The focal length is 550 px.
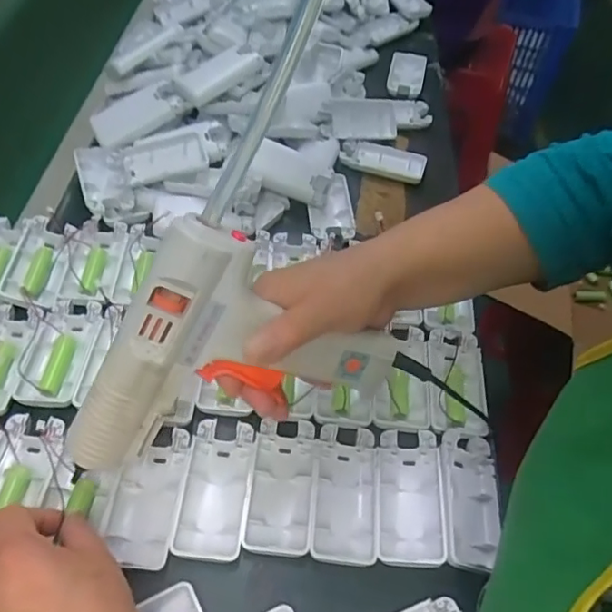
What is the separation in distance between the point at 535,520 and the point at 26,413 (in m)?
0.346

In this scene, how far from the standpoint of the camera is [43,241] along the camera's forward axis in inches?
20.21

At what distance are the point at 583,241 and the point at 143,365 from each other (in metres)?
0.288

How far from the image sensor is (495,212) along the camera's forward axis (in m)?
0.358

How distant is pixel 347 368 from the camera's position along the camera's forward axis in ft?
1.141

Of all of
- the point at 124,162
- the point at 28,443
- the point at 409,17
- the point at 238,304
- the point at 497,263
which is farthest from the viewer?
the point at 409,17

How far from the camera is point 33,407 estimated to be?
414 mm

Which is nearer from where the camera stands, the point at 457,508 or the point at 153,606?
the point at 153,606

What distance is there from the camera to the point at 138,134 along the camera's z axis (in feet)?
1.881

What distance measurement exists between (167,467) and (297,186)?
30.1 centimetres

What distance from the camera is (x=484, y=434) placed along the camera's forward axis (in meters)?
0.421

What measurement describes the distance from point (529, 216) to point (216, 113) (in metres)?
0.383

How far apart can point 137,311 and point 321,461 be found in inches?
7.14

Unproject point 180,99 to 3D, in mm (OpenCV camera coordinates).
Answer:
(-134, -219, 581)

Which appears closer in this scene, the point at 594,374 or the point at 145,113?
the point at 594,374

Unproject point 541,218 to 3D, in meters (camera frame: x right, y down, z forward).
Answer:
(0.151, -0.056, 0.351)

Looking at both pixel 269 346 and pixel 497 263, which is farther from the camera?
pixel 497 263

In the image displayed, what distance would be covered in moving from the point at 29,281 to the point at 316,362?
0.287 m

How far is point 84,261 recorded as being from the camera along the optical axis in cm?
51.4

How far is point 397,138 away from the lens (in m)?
0.659

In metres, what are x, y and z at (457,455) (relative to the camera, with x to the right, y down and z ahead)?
(0.113, 0.111, 0.407)

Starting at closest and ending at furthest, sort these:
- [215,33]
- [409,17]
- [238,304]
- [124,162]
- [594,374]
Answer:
[594,374] < [238,304] < [124,162] < [215,33] < [409,17]

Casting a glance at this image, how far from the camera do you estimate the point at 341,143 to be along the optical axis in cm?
63.2
